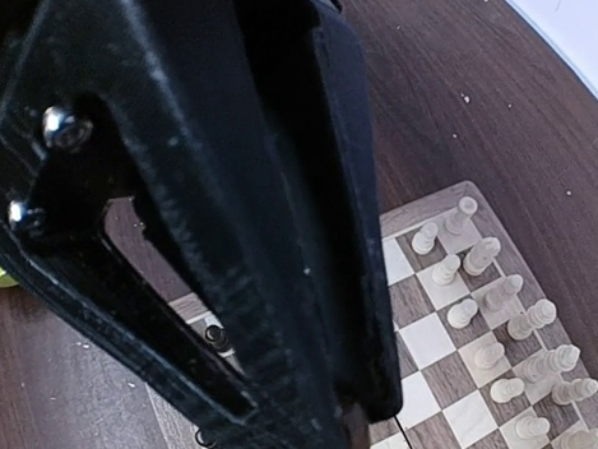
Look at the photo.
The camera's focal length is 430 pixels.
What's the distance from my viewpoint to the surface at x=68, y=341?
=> 305 mm
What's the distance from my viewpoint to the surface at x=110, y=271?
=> 68 mm
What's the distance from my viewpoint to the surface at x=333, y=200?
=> 72 mm
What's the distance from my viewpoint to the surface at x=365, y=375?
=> 71 mm
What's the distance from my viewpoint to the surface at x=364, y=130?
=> 78 mm
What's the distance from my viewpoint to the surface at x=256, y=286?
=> 49 mm
